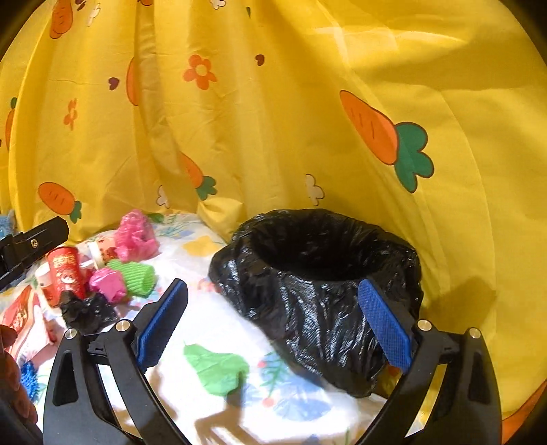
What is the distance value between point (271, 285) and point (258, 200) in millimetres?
282

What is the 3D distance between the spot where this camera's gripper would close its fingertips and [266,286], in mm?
105

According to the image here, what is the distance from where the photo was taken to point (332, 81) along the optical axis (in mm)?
220

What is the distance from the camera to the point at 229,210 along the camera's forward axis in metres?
0.462

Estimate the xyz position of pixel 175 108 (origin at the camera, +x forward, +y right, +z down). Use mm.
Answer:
(367, -204, -245)

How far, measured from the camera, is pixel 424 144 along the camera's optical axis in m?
0.123

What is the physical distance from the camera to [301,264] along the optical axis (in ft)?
1.386

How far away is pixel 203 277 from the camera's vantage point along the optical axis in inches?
12.94

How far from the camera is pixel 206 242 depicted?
418mm

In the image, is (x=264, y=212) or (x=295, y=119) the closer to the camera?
(x=295, y=119)

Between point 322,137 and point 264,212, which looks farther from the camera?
point 264,212

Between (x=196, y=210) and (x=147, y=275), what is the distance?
0.284m

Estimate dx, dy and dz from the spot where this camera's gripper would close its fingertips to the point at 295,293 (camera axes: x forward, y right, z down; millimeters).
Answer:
(75, 23, 33)

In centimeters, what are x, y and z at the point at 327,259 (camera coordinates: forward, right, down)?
(41.1, 11.2, 7.1)

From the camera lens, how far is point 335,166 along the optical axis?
0.339 metres

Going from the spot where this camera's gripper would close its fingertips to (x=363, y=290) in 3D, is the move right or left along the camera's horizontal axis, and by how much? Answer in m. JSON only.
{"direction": "right", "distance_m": 0.049}

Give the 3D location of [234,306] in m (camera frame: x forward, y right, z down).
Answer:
(0.264, -0.050, 0.109)

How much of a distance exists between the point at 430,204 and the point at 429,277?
0.112 metres

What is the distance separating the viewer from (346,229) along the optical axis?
1.248 feet

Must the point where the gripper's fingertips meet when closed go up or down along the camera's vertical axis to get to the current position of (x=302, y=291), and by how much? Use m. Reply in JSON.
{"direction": "down", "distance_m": 0.031}

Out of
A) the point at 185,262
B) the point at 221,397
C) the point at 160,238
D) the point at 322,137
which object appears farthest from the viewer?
the point at 160,238

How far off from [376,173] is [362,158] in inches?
1.92

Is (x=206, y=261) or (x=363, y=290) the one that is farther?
(x=206, y=261)

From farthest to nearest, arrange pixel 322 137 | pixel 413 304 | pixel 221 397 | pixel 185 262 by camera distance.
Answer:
pixel 185 262
pixel 322 137
pixel 413 304
pixel 221 397

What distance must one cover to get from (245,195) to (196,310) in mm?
281

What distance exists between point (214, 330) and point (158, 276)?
0.517 ft

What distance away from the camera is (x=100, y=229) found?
428 millimetres
